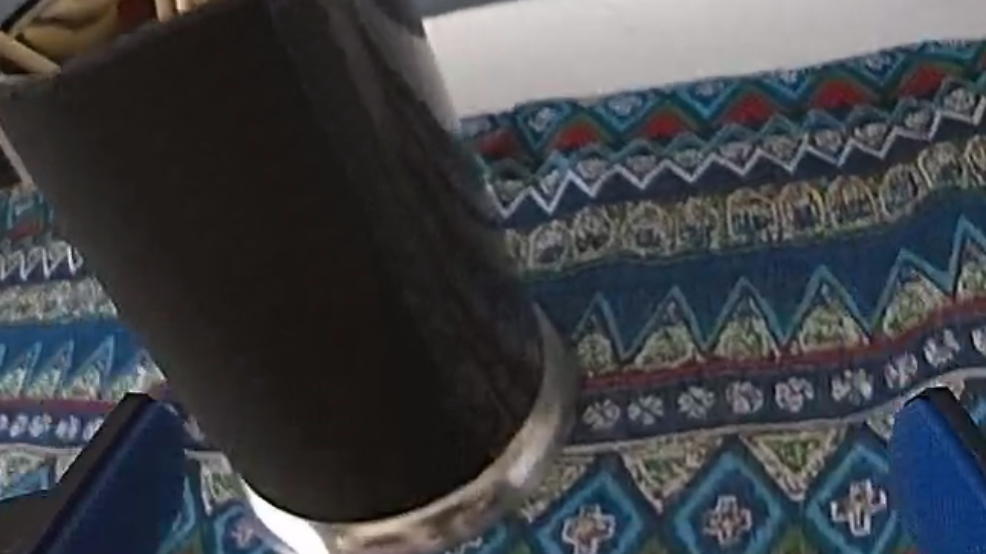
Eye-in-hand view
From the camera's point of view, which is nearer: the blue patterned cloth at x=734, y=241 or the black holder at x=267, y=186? the black holder
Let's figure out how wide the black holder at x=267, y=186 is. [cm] 9.7 centimetres
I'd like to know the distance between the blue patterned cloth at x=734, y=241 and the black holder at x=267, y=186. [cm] 17.9 centimetres
